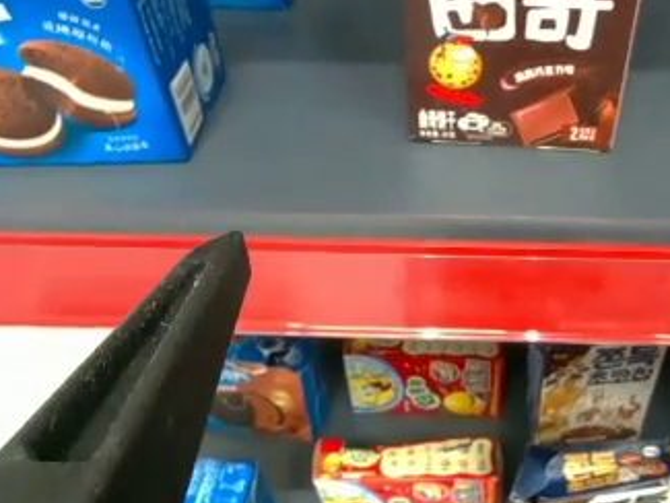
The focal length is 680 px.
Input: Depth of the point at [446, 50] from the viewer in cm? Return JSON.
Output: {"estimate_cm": 26.9}
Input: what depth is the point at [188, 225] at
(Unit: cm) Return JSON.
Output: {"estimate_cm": 27.7}
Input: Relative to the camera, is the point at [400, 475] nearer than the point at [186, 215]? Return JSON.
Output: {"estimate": false}
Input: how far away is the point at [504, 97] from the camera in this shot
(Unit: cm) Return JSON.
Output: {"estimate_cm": 27.5}
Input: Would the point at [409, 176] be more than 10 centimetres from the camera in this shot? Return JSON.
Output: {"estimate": true}
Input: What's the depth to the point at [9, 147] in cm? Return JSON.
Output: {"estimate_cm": 31.4}
